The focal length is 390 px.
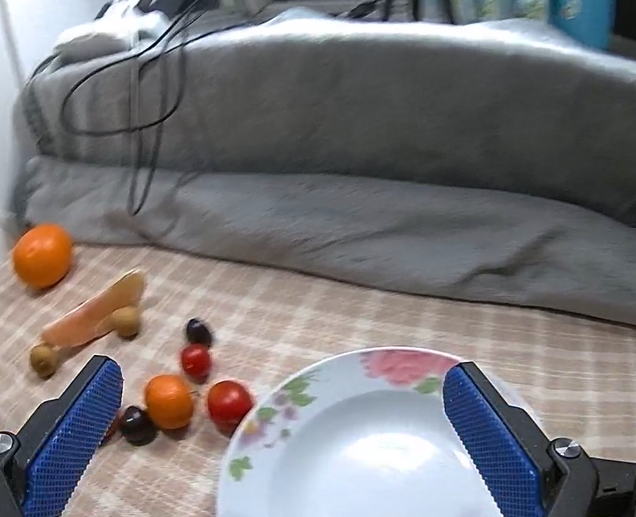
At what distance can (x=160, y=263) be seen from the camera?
0.37m

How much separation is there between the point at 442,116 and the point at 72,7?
56.0 centimetres

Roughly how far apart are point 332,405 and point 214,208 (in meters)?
0.21

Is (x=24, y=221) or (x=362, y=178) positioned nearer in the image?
(x=362, y=178)

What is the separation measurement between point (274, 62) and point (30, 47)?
0.39 m

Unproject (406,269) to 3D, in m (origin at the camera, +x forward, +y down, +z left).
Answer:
(0.311, 0.009, -0.072)

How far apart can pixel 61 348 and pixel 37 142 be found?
32.2cm

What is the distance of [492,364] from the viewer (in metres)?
0.26

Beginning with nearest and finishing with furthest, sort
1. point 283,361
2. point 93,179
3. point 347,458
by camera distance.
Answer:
point 347,458 < point 283,361 < point 93,179

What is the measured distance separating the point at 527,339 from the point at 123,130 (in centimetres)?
44.4

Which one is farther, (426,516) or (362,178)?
(362,178)

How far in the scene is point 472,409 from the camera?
0.307 feet

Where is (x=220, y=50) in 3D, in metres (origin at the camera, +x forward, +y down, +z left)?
(0.298, -0.181, 0.081)

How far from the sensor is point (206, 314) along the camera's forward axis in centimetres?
31.3

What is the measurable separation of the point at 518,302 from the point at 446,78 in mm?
186

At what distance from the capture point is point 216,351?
11.09 inches

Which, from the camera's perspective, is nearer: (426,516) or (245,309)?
(426,516)

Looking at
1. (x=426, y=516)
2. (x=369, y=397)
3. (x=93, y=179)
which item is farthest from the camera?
(x=93, y=179)

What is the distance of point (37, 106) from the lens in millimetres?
385

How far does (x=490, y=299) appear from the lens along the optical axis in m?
0.30

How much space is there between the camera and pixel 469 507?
0.557 ft

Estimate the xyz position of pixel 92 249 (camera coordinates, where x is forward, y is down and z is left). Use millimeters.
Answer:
(395, -9, 258)

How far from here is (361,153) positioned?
0.32 m
